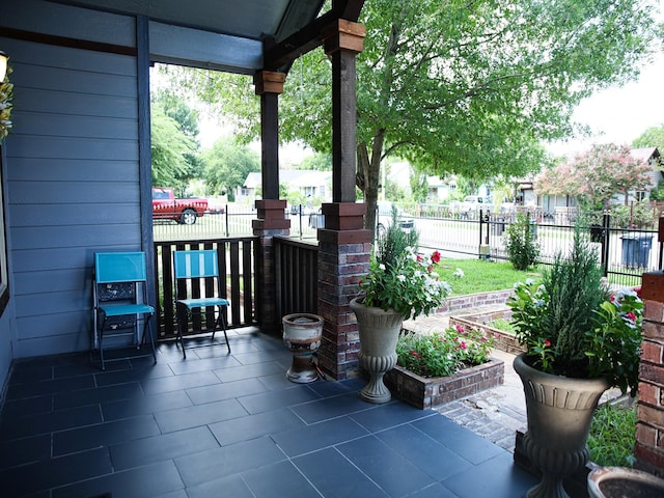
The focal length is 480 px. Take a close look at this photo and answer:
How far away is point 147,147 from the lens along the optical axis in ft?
13.5

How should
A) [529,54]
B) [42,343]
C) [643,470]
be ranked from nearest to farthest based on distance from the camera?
[643,470] → [42,343] → [529,54]

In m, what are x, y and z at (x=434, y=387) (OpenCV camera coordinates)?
(0.62, 0.84, 2.91)

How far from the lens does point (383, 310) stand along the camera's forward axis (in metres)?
2.90

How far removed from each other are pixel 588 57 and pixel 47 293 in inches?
246

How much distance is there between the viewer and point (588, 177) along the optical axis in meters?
15.5

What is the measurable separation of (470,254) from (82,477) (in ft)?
27.9

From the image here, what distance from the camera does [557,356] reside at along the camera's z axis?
1.94 m

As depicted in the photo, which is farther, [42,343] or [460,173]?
[460,173]

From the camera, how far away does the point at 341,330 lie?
3.34 meters

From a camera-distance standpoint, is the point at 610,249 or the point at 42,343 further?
the point at 610,249

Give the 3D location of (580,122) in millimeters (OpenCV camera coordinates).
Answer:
(3491, -1771, 6754)

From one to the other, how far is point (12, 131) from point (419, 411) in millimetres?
3562

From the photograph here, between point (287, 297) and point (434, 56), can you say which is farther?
point (434, 56)

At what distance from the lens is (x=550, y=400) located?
183cm

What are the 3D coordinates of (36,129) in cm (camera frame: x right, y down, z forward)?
(-229, -93, 373)

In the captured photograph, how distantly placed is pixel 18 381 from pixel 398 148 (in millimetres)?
6291

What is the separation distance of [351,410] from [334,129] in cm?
186

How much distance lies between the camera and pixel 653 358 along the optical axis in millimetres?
1636

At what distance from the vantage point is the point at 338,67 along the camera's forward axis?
3.27 metres

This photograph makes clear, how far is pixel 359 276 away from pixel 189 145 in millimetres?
17568

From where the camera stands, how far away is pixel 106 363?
3.73m

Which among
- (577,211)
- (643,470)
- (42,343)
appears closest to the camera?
(643,470)
